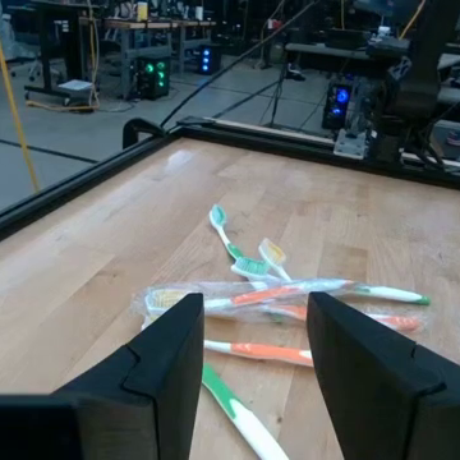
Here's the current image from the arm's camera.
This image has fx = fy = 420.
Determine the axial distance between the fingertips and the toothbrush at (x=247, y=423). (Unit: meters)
Looks like 0.095 m.
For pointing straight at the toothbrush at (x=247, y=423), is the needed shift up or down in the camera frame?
Needs to go down.
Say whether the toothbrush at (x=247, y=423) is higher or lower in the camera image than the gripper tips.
The toothbrush at (x=247, y=423) is lower in the camera image.
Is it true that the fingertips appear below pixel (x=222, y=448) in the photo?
No.
